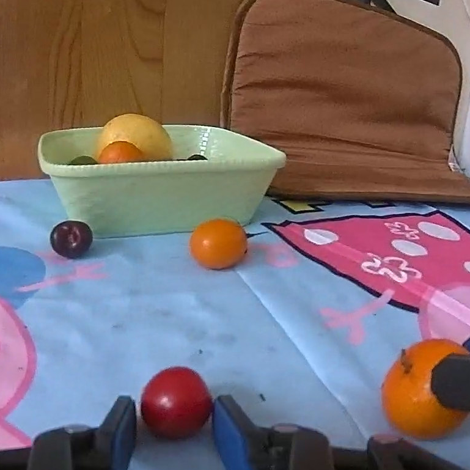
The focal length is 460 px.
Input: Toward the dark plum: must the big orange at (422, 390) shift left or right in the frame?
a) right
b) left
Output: b) left
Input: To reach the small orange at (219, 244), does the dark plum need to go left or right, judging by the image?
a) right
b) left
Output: a) right
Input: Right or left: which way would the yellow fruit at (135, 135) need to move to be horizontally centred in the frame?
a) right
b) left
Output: a) right
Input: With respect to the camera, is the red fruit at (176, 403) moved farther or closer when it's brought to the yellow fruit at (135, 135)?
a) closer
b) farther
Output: b) farther
